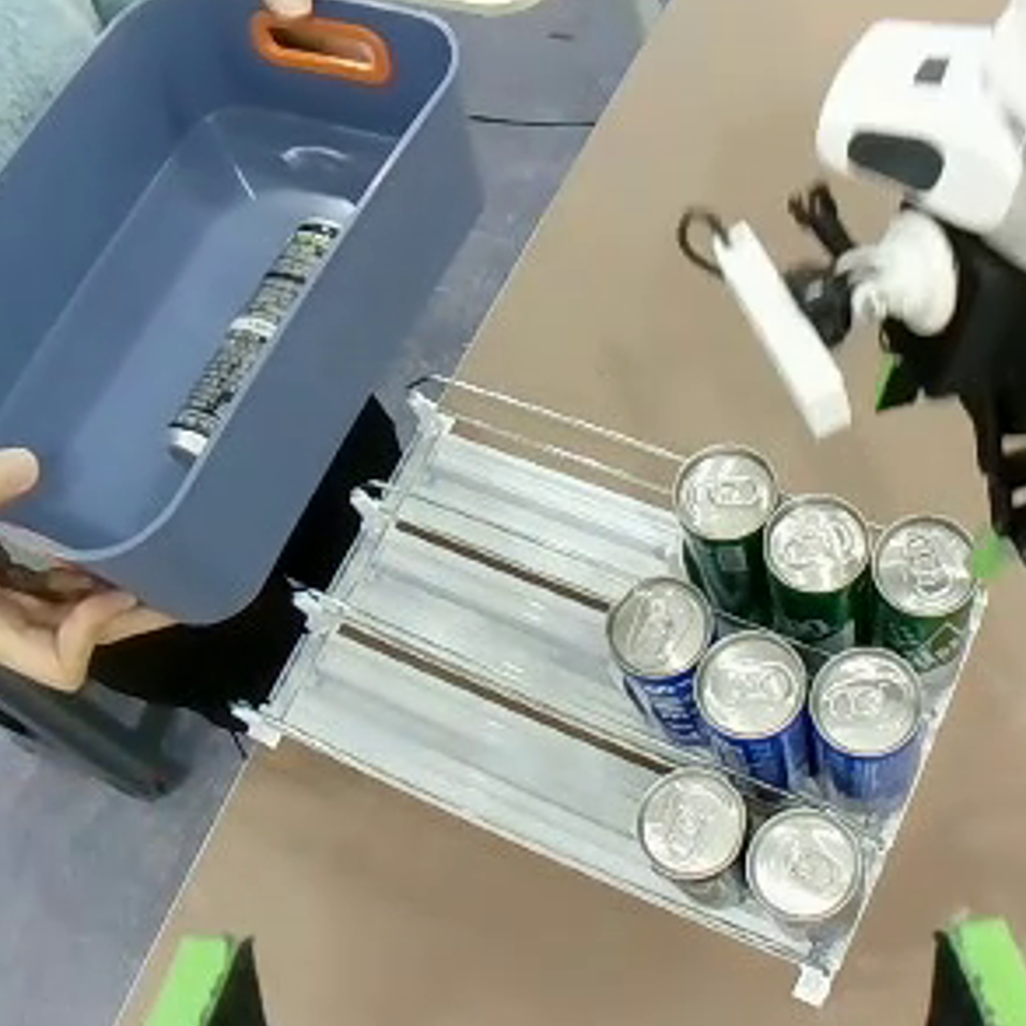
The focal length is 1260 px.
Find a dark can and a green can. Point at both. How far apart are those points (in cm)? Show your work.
Dark can: at (754, 674), depth ≈ 57.1 cm
Green can: at (926, 558), depth ≈ 57.7 cm
Gap in the image plane ≈ 9.7 cm
Depth gap = 57.7 - 57.1 = 0.6 cm
Distance = sqrt(gap in the image plane^2 + depth gap^2) = sqrt(9.7^2 + 0.6^2) = 9.7 cm
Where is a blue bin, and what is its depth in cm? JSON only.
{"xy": [61, 330], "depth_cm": 60.0}
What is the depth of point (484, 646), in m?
0.75
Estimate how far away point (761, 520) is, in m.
0.60
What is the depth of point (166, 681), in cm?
91.6
